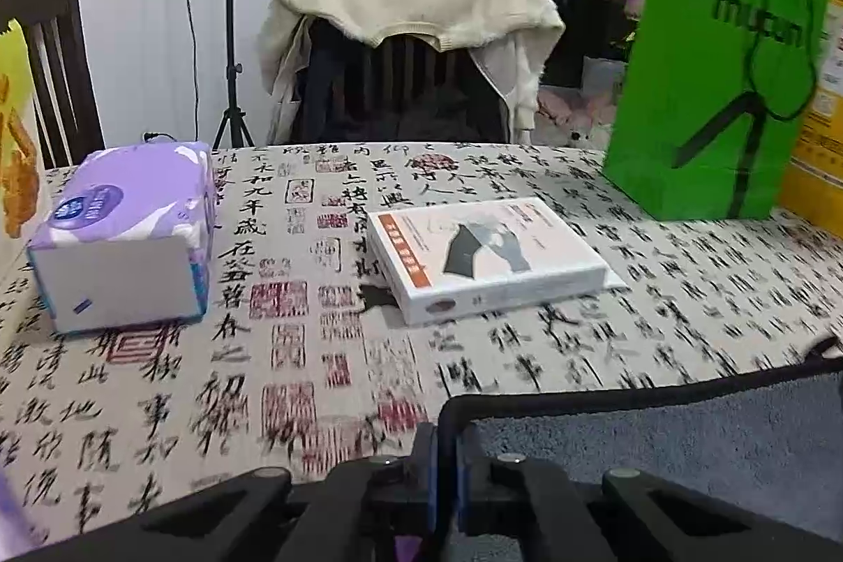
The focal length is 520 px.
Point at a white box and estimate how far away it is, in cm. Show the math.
Pixel: (485, 255)
Opposite edges: (380, 270), (592, 248)
Size in the image = sqrt((592 - 380)**2 + (270 - 248)**2) = 213 px
Actual size ~ 13.7 cm
Distance = focal length * actual size / size in the image = 520 * 13.7 / 213 = 33.4 cm
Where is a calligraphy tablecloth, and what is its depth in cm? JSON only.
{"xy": [283, 331], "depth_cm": 27.3}
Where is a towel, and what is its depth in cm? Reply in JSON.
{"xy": [693, 463], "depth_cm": 21.8}
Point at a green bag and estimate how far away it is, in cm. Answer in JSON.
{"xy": [715, 72], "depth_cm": 36.3}
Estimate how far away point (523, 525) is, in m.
0.09
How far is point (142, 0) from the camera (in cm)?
95.9
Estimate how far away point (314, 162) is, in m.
0.46
